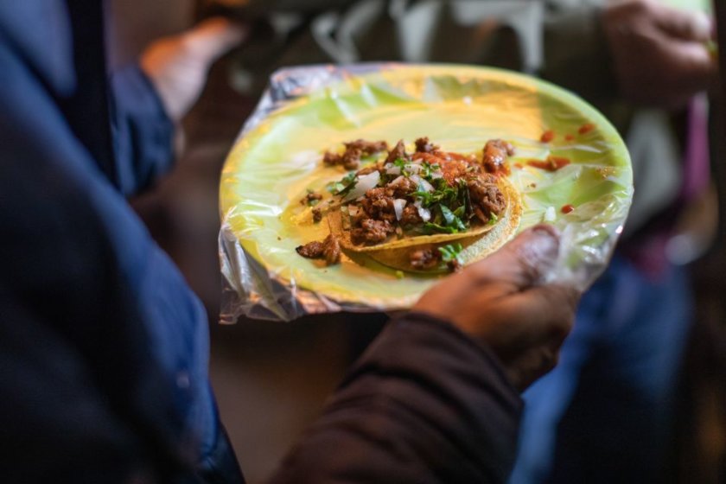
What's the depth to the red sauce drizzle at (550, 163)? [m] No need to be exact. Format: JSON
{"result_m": 0.61}

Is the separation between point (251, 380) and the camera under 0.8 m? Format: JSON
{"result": true}

